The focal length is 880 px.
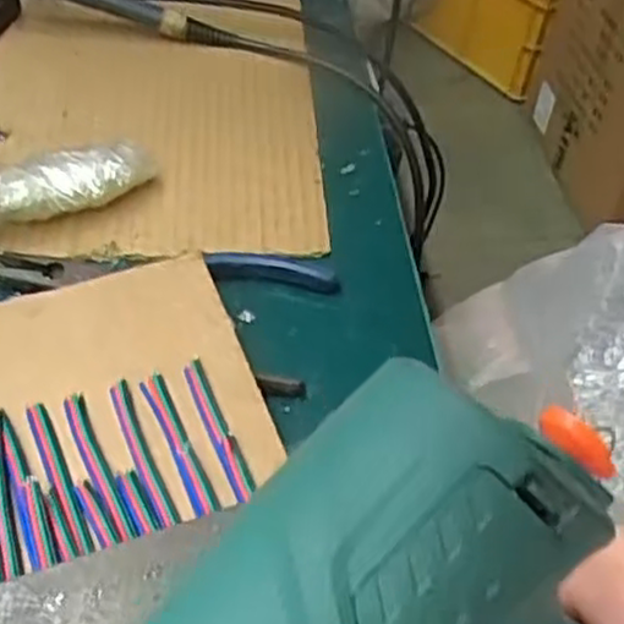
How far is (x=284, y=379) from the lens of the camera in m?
0.33

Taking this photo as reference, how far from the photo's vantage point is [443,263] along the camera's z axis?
1429 mm

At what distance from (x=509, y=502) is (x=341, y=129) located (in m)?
0.33

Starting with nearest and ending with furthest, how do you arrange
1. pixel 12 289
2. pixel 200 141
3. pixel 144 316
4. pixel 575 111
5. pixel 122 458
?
pixel 122 458, pixel 144 316, pixel 12 289, pixel 200 141, pixel 575 111

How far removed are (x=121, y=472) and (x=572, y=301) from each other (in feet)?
1.51

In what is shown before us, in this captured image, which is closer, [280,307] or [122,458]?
[122,458]

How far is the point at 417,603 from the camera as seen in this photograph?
0.12m

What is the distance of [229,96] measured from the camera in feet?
1.48

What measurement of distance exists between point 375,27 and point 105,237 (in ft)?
4.98

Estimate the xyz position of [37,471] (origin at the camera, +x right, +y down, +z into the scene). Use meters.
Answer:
(-0.082, 0.048, 0.255)

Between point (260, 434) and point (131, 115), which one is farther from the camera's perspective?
point (131, 115)

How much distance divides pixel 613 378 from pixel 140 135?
0.31 meters

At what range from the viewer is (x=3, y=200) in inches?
14.09

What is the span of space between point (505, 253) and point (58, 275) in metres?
1.17

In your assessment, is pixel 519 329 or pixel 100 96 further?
pixel 519 329

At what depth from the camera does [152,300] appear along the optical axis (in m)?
0.30

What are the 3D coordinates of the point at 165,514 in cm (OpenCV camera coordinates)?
(-4.3, 5.9, 25.3)

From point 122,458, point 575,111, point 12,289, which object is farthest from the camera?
point 575,111

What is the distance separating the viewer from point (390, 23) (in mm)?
1819

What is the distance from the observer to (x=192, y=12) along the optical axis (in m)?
0.47

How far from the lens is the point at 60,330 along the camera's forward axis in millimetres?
293

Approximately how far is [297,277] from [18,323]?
120mm

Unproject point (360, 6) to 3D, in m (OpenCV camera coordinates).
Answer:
(0.090, -0.587, 1.716)
